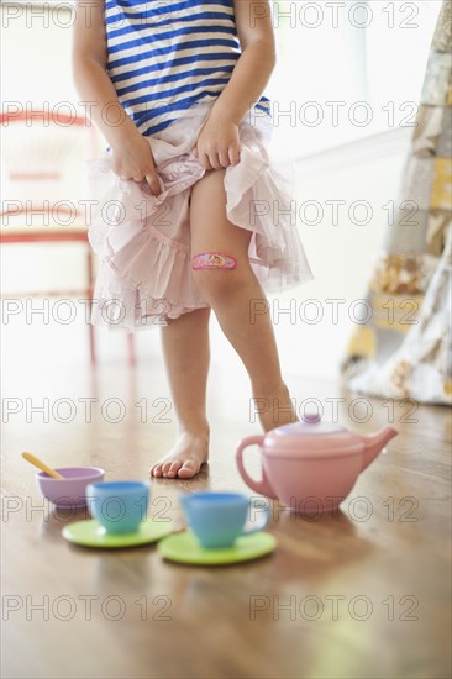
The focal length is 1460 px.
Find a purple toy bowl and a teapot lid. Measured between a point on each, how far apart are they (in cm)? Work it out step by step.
Purple toy bowl: at (69, 485), depth: about 175.2 cm
Teapot lid: at (313, 438), depth: about 166.8 cm
Difference across the image: about 29.4 cm
Depth difference = 175.2 - 166.8 = 8.4 cm
Distance = sqrt(difference across the image^2 + depth difference^2) = sqrt(29.4^2 + 8.4^2) = 30.6 cm
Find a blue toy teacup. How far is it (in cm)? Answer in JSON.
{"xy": [222, 516], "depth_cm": 148.8}
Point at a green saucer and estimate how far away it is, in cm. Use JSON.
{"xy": [215, 557], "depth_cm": 148.7}
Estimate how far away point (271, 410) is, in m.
1.972
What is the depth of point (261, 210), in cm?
196.3
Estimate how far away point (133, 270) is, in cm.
205.1
